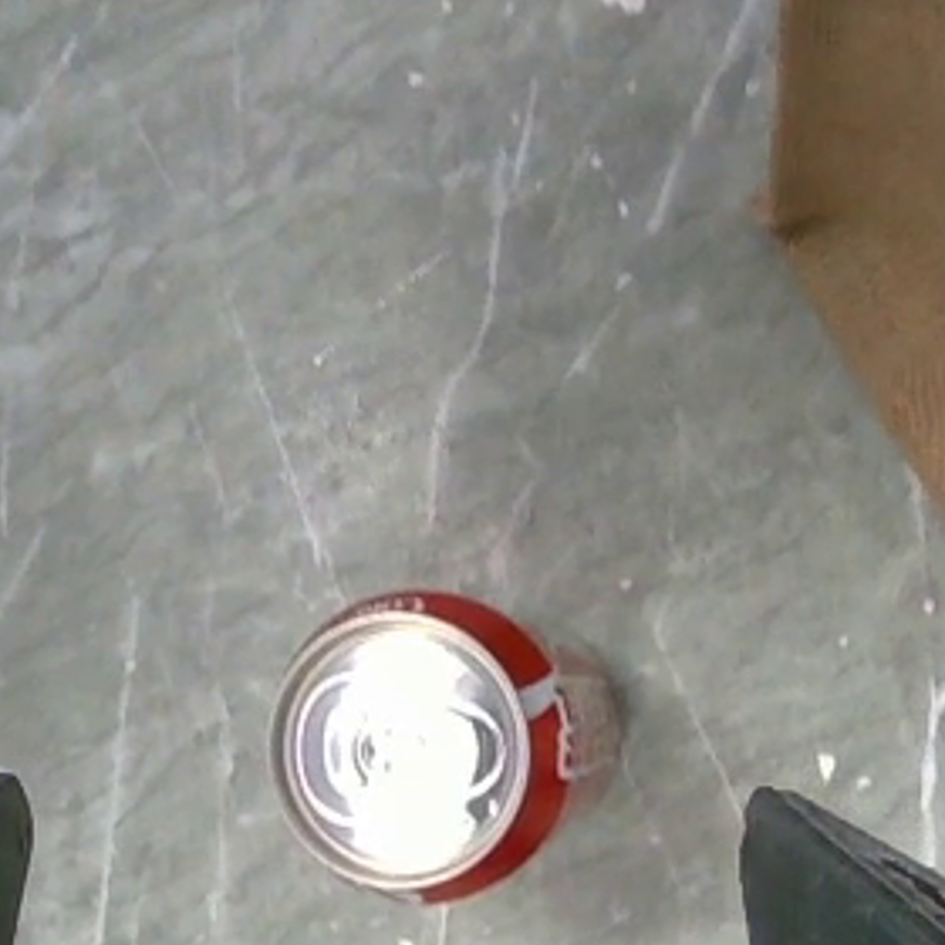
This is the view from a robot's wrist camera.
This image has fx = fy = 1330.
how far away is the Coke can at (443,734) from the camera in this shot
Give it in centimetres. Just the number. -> 25.9
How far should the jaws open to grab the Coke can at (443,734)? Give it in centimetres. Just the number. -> 6.4
